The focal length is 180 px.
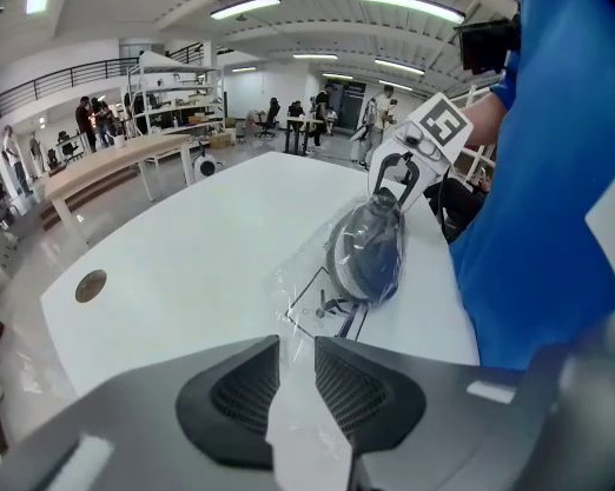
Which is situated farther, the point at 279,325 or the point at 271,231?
the point at 271,231

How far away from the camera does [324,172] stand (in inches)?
23.52

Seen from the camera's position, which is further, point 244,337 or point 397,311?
point 397,311

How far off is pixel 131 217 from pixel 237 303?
2165 mm

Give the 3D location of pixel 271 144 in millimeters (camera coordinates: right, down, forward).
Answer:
(-860, -2543, 4041)

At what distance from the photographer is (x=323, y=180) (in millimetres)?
536

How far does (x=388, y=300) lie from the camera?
0.796ft

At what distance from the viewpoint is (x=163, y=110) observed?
2.12 m

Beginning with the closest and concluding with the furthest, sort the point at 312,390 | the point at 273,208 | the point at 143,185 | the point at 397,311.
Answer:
1. the point at 312,390
2. the point at 397,311
3. the point at 273,208
4. the point at 143,185

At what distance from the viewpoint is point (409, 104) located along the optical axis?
16.338 feet

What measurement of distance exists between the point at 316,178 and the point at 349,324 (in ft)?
1.52

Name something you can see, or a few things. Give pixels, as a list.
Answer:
- thin film (313, 306)

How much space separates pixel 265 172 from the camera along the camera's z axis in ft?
1.74

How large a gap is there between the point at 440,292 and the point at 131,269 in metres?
0.51

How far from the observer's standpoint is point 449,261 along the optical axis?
33.8 cm

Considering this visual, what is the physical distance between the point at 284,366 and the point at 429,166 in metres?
0.34

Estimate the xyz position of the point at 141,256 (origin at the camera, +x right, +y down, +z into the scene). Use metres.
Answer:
(-0.267, 0.016, 0.218)

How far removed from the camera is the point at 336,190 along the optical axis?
1.637 feet
